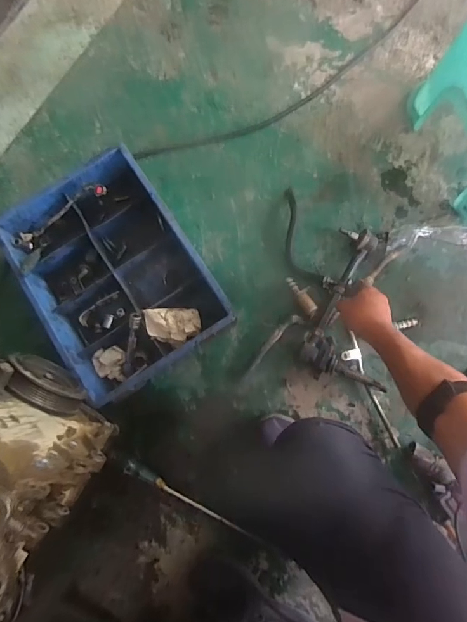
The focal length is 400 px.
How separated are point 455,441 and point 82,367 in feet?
2.125

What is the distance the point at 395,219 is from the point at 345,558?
0.698 metres

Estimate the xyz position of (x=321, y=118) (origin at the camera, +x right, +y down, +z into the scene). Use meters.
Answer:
(0.195, -0.428, 0.876)

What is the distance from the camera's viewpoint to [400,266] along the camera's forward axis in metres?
0.820

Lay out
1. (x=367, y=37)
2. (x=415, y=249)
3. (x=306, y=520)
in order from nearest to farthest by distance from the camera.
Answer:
(x=306, y=520), (x=415, y=249), (x=367, y=37)

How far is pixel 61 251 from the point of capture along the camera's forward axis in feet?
2.665

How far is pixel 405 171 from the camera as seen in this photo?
860 millimetres

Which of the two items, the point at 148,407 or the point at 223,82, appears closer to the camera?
the point at 148,407

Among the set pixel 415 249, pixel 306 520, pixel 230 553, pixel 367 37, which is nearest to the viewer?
pixel 306 520

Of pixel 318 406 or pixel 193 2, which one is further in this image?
pixel 193 2

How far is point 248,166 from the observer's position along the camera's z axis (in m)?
0.863

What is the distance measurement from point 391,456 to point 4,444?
65.7 centimetres

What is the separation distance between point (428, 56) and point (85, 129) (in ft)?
2.613

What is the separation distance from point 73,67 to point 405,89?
771mm

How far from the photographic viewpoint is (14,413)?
0.500 metres

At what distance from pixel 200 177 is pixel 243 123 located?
15.2cm

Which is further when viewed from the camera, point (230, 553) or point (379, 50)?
point (379, 50)

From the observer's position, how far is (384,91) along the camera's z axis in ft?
2.904

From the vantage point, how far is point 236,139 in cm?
87.3

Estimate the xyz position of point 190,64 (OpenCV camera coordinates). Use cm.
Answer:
(-9.9, -57.3, 91.8)

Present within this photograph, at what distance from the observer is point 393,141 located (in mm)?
873

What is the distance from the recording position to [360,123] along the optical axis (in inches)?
34.68

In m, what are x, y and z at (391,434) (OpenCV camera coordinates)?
(0.304, 0.239, 0.763)
